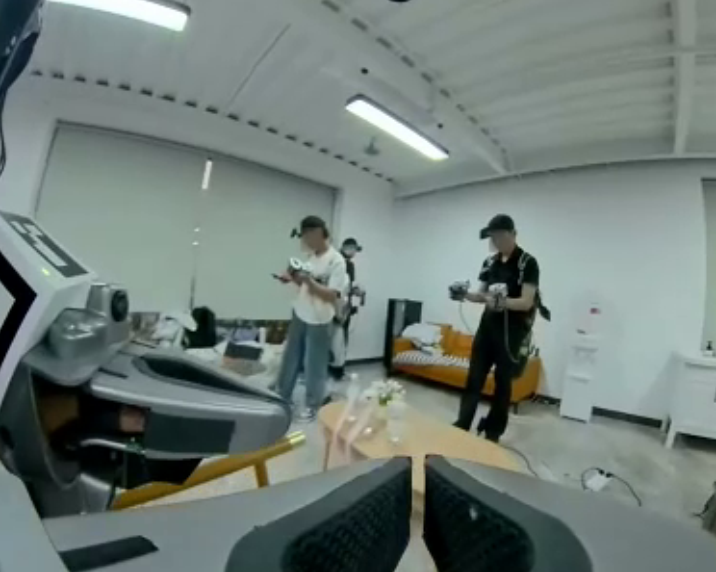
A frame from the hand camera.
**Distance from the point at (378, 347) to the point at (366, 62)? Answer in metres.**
3.569 m

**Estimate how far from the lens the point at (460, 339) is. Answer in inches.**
132.0 in

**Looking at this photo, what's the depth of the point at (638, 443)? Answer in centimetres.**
143.9 cm

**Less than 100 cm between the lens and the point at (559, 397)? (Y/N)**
N

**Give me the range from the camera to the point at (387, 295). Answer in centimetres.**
443.1 cm

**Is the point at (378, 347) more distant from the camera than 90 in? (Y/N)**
Y

